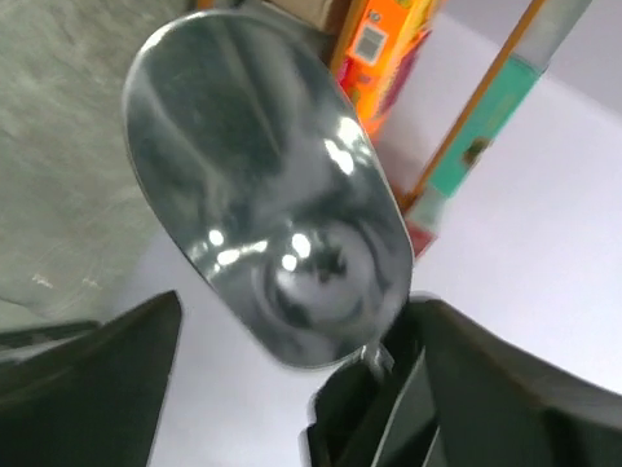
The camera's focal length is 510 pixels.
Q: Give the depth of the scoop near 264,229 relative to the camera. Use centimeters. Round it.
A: 16 centimeters.
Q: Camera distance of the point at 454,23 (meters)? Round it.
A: 0.80 meters.
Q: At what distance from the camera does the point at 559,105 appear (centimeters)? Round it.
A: 77 centimeters.
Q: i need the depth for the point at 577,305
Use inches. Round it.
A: 29 inches.
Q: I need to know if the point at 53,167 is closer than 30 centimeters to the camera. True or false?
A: False.
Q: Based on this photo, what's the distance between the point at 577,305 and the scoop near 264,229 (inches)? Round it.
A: 28 inches.
